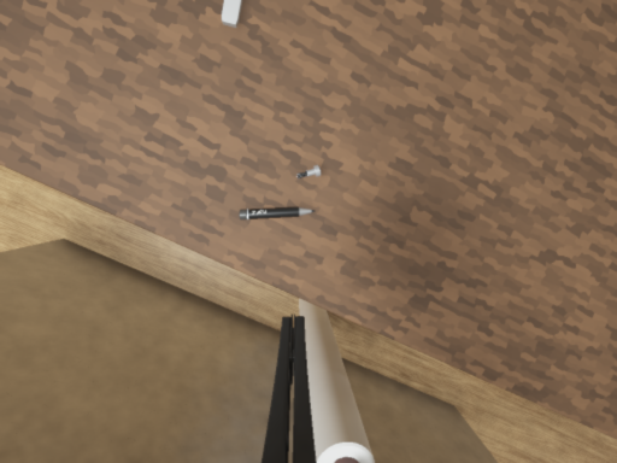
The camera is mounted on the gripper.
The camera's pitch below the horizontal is 81 degrees.
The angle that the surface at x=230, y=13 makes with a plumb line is 88 degrees.
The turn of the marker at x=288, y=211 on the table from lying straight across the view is 3 degrees.
